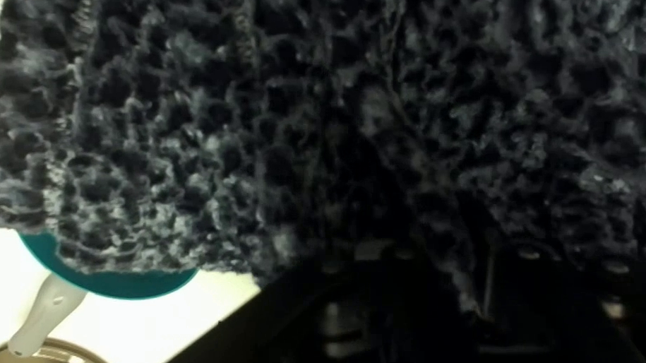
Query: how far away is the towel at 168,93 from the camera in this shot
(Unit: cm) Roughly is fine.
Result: 17 cm
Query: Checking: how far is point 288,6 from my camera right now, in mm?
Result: 151 mm
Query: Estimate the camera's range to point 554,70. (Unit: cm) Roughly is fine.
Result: 14 cm
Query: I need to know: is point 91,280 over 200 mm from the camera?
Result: Yes
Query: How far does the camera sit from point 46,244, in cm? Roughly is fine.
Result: 33 cm
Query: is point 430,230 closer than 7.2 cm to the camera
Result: No
